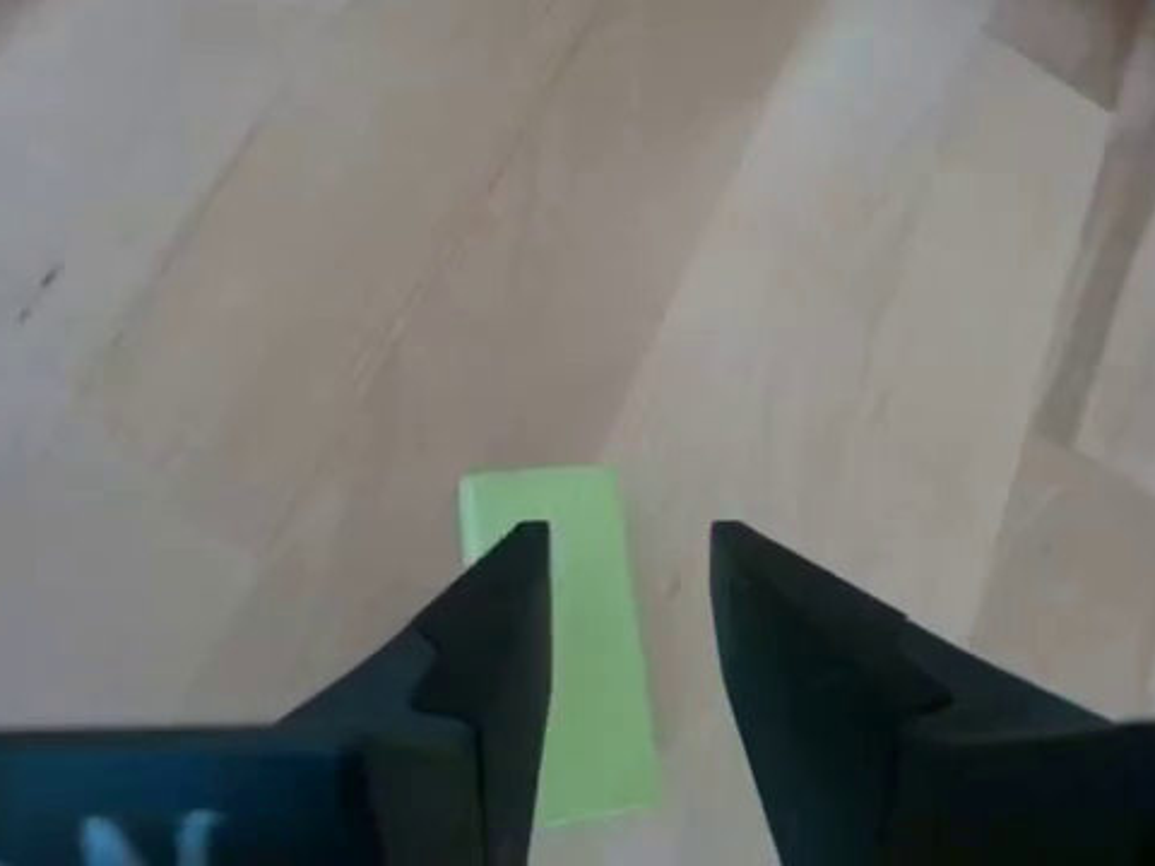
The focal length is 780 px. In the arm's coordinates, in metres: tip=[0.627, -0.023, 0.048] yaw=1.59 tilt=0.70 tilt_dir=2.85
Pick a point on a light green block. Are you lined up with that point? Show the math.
Light green block: at (588, 686)
Going straight down, the gripper lands at: (564, 593)
Offset right in the image ~ 0.006 m
Offset up in the image ~ -0.017 m
Image right, in the arm's axes = (cos(yaw), sin(yaw)) = (cos(1.59), sin(1.59)) = (-0.019, 1.000)
Image up, in the arm's axes = (-sin(yaw), cos(yaw)) = (-1.000, -0.019)
Move = offset right * image right + offset up * image up = 0.006 * (-0.019, 1.000) + (-0.017) * (-1.000, -0.019) = (0.017, 0.006) m
Target = tip + move = (0.627, -0.023) + (0.017, 0.006) = (0.644, -0.017) m
Length of the move = sqrt(0.017**2 + 0.006**2) = 0.018 m
Lined up (within 0.02 m)? 0.018 < 0.02, so yes
